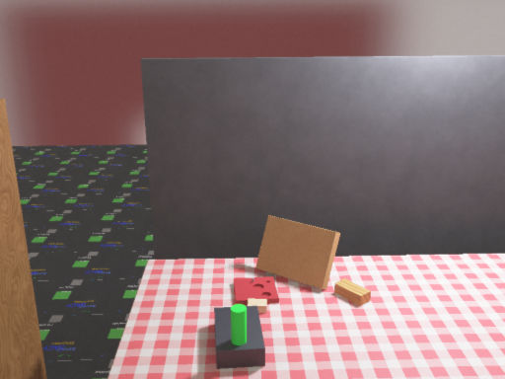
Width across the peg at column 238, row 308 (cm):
3 centimetres
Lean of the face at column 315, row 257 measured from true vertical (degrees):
26°
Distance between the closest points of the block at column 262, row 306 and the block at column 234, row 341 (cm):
3 centimetres
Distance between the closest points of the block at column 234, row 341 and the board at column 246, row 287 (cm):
6 centimetres
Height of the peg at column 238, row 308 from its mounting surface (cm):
6 centimetres
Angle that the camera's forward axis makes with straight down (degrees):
71°
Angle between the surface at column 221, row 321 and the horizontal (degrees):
0°
